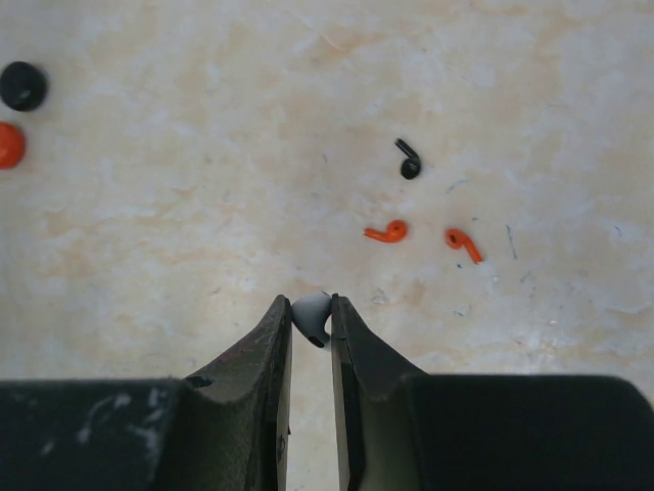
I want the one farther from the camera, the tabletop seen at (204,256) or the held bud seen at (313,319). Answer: the tabletop
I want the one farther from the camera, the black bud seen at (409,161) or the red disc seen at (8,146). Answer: the red disc
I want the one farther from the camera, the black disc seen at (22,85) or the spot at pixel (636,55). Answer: the black disc seen at (22,85)
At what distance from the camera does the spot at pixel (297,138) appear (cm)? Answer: about 32.8 cm
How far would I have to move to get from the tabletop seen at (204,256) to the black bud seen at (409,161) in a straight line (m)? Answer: about 0.187 m
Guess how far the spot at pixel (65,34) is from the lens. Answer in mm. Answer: about 405 mm
